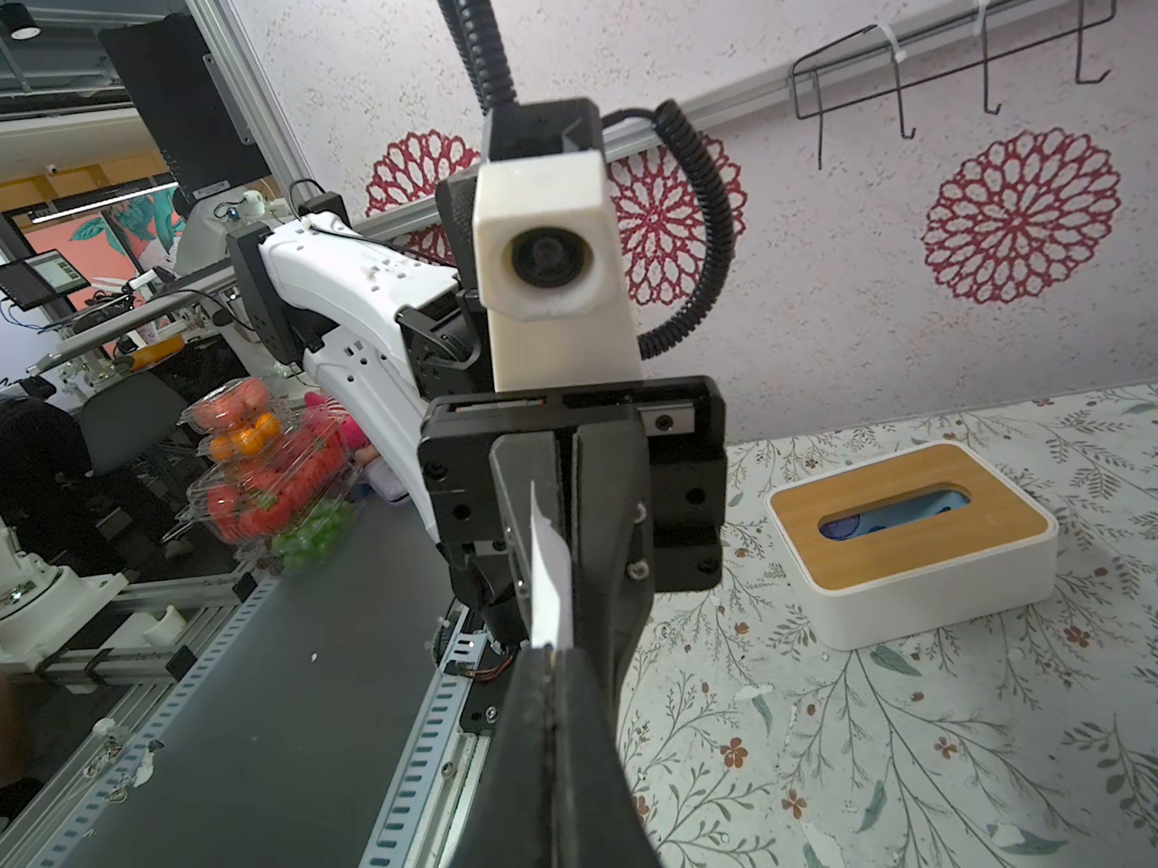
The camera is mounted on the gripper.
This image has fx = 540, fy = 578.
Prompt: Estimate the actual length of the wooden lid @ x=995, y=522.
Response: roughly 17.1 centimeters

